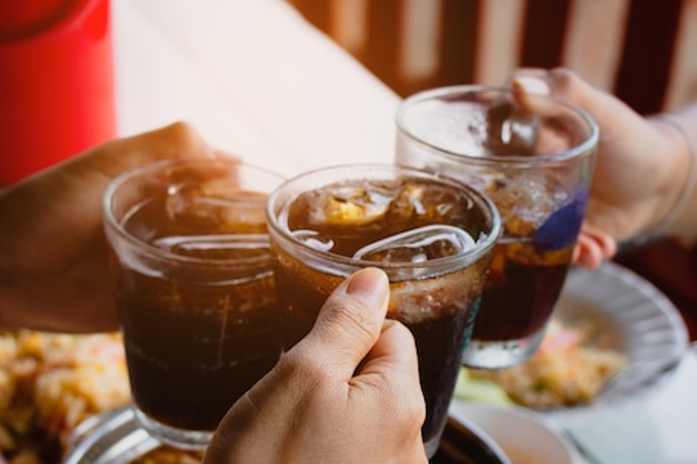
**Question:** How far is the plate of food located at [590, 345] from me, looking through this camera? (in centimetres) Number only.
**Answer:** 97.8

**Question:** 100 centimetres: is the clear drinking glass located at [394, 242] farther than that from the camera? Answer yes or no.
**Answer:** no

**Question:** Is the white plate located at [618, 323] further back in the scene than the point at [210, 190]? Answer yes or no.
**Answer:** yes

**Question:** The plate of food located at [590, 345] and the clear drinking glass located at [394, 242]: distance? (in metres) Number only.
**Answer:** 0.382

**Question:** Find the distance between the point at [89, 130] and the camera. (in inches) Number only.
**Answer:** 39.8

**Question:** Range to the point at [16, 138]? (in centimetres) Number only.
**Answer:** 100.8

